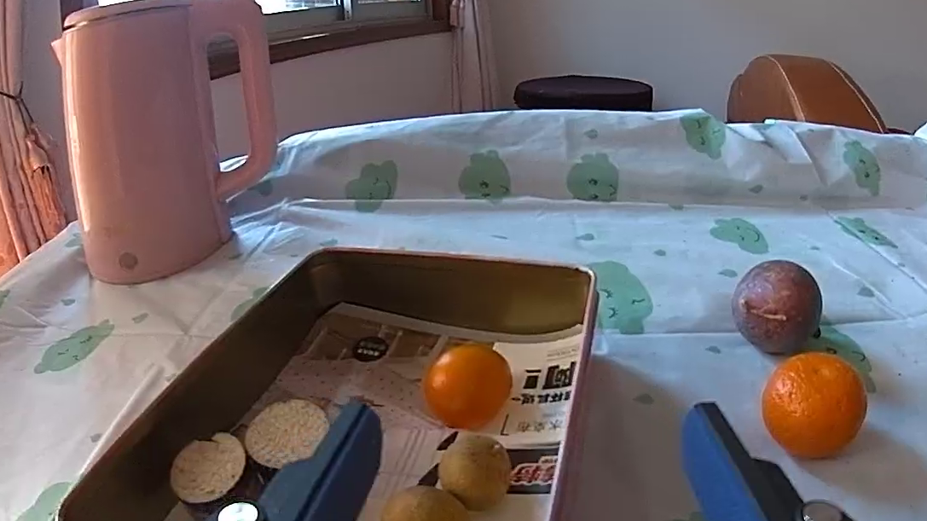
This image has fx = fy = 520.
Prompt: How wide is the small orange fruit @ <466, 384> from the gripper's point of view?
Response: I'd say 3.6 centimetres.

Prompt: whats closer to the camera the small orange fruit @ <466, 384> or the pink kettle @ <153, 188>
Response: It looks like the small orange fruit is nearer.

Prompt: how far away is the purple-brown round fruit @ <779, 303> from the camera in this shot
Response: The camera is 23.0 centimetres from the purple-brown round fruit @ <779, 303>.

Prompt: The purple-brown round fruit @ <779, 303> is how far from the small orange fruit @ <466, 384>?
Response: Around 15.1 centimetres.

